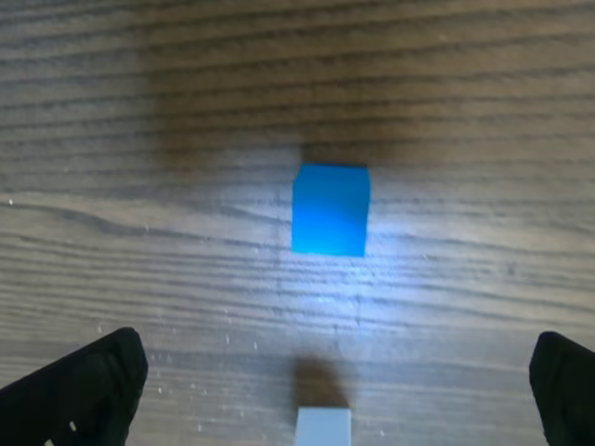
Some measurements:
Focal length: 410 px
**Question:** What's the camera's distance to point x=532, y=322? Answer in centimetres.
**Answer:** ~17.0 centimetres

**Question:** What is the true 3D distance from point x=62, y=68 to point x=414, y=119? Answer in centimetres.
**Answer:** ~13.1 centimetres

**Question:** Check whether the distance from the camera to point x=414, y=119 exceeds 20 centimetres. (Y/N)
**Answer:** N

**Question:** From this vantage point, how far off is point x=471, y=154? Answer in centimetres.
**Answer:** ~14.9 centimetres

